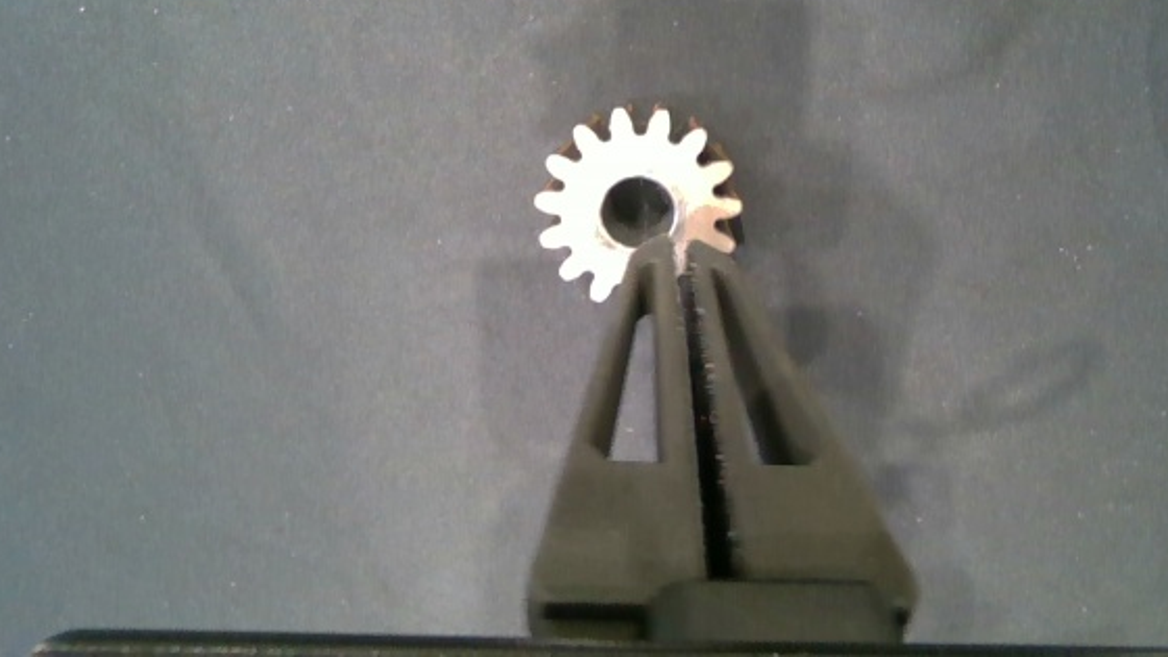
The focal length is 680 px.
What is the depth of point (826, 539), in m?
0.07
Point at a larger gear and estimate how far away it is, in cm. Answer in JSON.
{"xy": [612, 188], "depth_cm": 15.3}
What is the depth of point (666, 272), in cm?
11.9
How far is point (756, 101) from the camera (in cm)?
15.8
